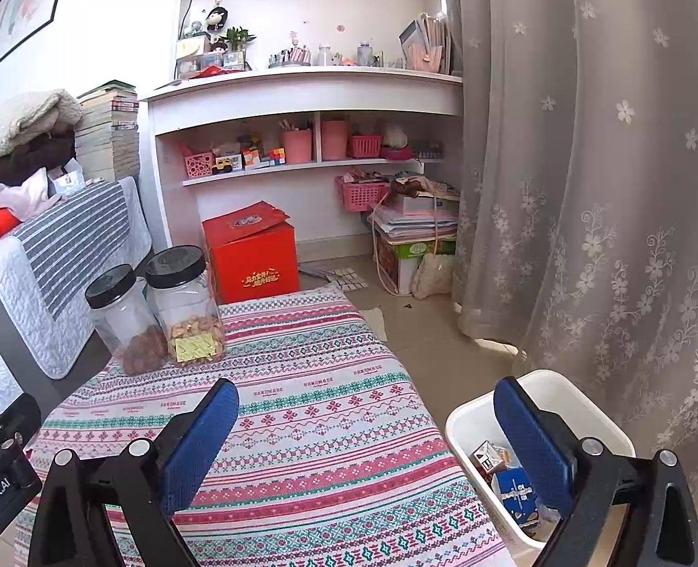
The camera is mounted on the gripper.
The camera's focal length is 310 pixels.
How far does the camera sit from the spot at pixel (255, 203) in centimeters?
About 120.1 cm from the camera.
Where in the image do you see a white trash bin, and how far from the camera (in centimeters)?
(475, 416), 37.0 cm
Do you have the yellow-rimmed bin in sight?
No
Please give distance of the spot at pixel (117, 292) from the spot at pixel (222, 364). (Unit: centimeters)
roughly 19.5 cm
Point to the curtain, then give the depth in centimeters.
(623, 191), 35.6 cm
